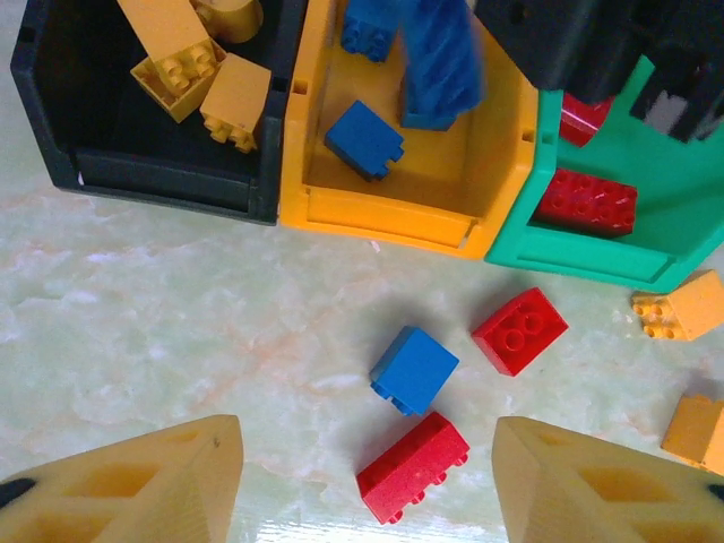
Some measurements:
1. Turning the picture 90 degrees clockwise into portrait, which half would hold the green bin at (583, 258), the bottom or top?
bottom
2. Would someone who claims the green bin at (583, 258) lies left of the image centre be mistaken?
yes
